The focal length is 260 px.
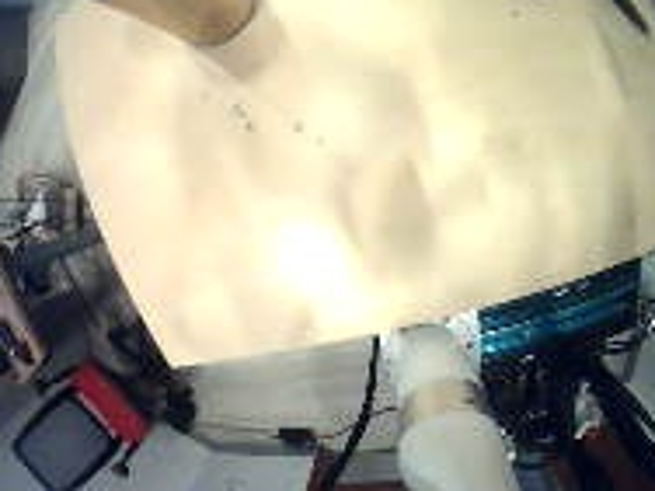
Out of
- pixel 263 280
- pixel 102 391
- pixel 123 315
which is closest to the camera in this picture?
pixel 263 280

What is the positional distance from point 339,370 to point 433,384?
42.59 inches

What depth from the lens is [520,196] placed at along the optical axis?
0.832 ft

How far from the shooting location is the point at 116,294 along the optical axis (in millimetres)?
1286

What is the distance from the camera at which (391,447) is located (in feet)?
4.099

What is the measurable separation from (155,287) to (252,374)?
1.137m

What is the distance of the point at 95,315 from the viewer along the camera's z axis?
1343mm

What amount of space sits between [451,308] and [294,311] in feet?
0.639

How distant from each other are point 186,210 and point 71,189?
5.006ft

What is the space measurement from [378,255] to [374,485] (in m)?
1.569

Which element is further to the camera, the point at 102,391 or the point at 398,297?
the point at 102,391

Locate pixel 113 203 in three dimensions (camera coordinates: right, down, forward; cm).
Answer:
(-33.1, -8.0, 33.0)

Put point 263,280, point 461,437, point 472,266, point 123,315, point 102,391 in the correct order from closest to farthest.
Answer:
point 461,437
point 472,266
point 263,280
point 102,391
point 123,315

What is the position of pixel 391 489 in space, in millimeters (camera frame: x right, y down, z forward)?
(411, 1318, 1042)

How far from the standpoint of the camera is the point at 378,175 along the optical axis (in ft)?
0.900

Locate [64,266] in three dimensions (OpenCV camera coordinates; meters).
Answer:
(-1.773, 0.064, 1.234)

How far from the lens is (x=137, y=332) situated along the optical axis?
1.293 meters

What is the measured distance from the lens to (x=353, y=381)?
3.911ft

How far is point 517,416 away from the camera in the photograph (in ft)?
1.232

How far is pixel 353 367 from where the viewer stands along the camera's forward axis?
1177 millimetres

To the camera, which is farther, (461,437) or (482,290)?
(482,290)

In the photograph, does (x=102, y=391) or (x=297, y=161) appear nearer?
(x=297, y=161)

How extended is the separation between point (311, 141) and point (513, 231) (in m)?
0.241
